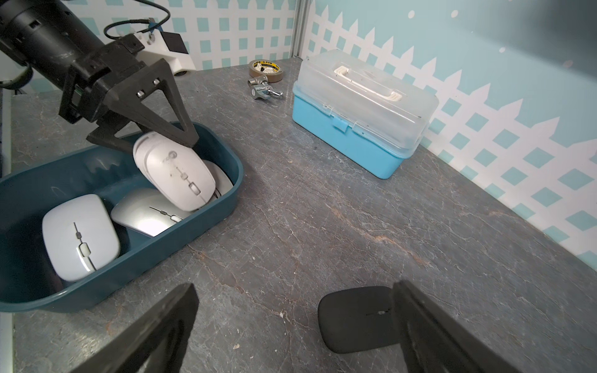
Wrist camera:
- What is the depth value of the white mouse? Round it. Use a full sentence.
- Along the camera's viewing axis, the white mouse is 24 centimeters out.
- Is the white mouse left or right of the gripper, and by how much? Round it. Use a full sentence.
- The side offset from the fingertips to the white mouse works out to 14 centimeters left.
